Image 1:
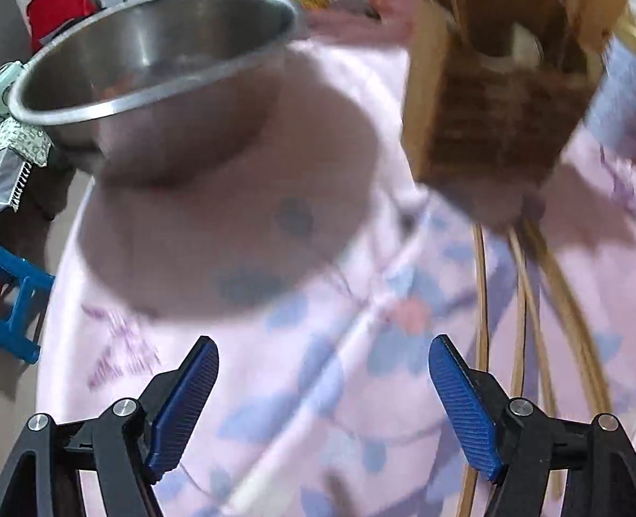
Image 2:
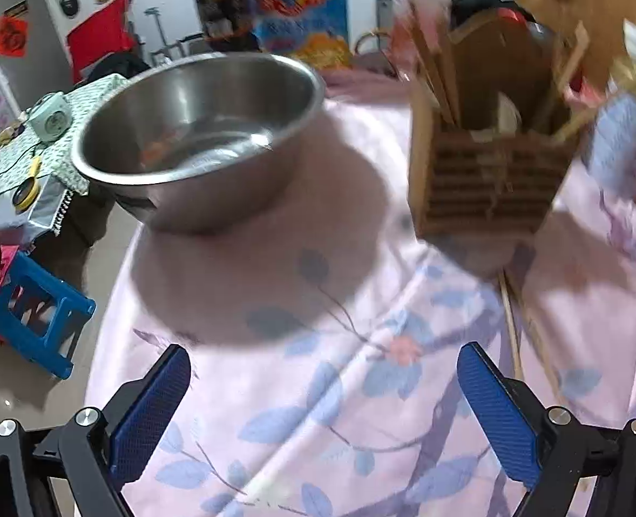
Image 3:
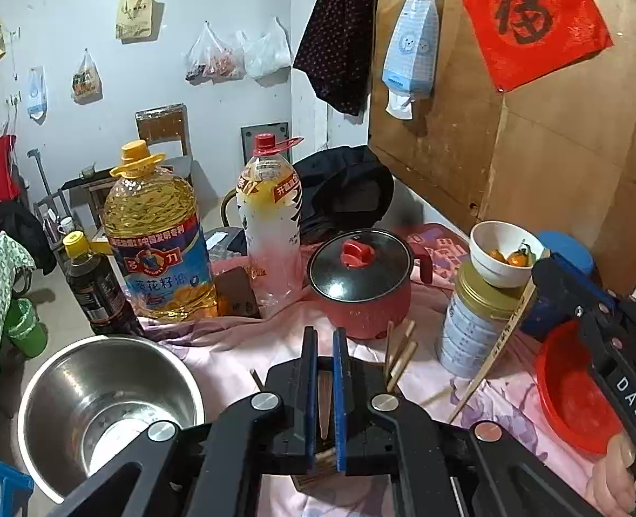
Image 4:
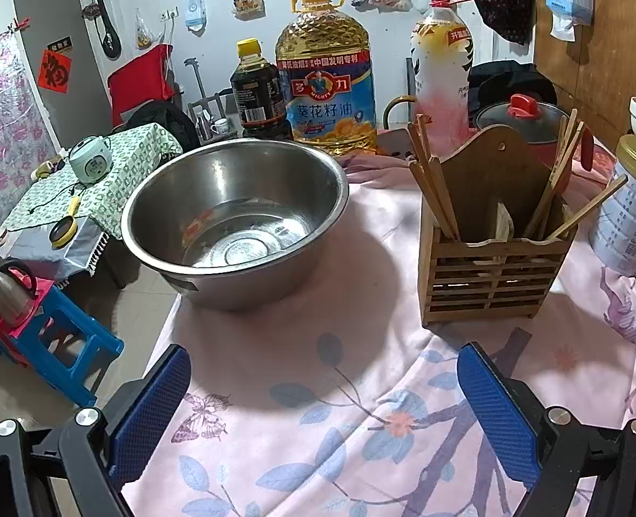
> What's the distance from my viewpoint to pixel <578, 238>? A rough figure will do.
About 39 cm.
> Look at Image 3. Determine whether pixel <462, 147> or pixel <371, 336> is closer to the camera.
Pixel <371, 336>.
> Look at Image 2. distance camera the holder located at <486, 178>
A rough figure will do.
About 24 cm.
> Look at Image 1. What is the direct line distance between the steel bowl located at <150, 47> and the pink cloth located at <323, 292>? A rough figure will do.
About 35 cm.
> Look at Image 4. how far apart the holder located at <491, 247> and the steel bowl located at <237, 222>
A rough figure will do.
About 36 cm.
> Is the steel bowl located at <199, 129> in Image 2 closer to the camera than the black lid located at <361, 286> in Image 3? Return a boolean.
True
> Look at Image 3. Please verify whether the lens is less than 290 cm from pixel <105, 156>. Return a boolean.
True
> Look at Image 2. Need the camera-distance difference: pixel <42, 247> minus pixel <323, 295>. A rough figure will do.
About 106 cm.
